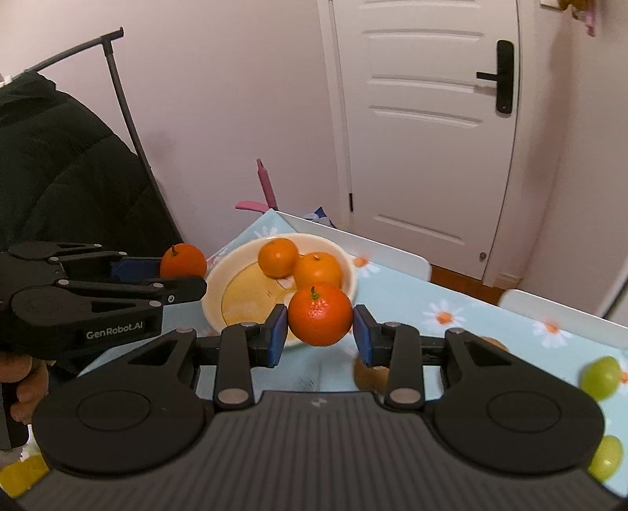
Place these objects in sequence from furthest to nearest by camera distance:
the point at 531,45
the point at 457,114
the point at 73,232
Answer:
1. the point at 457,114
2. the point at 531,45
3. the point at 73,232

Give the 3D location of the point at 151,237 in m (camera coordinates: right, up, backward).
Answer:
(-0.393, 0.010, -0.615)

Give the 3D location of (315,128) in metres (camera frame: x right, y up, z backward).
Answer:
(-0.006, 0.511, -1.265)

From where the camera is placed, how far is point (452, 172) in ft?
3.73

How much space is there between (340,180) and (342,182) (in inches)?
0.64

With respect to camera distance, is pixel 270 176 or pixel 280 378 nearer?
pixel 280 378

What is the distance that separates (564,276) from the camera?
0.52 metres

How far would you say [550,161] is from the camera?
82.1 centimetres

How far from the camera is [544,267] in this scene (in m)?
0.77

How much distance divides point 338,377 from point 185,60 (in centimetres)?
88.7

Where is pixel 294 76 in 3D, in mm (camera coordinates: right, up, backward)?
(-94, 669, -1058)

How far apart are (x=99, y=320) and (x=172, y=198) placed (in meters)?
0.81

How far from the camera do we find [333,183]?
1.51 metres

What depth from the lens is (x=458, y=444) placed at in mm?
39

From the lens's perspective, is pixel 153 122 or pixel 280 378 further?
pixel 153 122

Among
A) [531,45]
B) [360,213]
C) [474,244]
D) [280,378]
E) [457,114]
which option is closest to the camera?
[280,378]

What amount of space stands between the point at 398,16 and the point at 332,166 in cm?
80.9

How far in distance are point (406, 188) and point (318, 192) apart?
1.394 feet

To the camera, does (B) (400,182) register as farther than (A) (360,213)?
No

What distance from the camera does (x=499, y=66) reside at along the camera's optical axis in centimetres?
74.8

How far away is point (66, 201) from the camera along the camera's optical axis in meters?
0.35

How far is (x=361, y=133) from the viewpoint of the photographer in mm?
1304

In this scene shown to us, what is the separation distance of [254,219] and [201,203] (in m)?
0.26
